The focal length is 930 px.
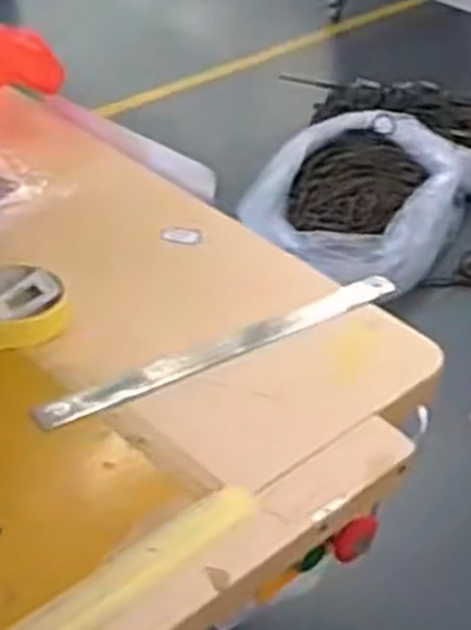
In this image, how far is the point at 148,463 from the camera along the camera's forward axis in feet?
2.070

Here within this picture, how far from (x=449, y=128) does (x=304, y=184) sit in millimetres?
414

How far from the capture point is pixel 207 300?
80.8 cm

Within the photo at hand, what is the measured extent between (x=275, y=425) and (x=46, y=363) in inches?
7.17

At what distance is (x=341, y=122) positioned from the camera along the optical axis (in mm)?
2392

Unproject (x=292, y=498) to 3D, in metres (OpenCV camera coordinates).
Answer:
(0.038, 0.121, 0.603)

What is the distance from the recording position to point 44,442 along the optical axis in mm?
642

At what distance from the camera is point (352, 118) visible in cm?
229.8

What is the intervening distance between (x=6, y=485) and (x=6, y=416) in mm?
64

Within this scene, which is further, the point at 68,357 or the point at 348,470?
the point at 68,357

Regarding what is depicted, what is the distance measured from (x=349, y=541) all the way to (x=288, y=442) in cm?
8.3

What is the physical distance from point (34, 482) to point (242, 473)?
0.451 ft

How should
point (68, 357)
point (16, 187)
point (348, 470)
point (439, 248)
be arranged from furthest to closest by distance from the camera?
point (439, 248) > point (16, 187) > point (68, 357) > point (348, 470)

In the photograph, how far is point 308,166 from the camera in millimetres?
2340

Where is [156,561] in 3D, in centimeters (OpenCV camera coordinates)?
(-4.8, 15.0, 56.0)

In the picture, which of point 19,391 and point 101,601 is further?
point 19,391

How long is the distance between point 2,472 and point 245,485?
16.1 cm

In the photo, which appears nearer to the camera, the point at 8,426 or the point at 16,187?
the point at 8,426

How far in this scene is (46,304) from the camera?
75.3cm

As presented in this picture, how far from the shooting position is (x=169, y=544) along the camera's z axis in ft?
1.873

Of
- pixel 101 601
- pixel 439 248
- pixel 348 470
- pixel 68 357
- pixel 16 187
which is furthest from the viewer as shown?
pixel 439 248

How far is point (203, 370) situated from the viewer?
28.07 inches

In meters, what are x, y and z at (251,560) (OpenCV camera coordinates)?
(0.010, 0.152, 0.568)
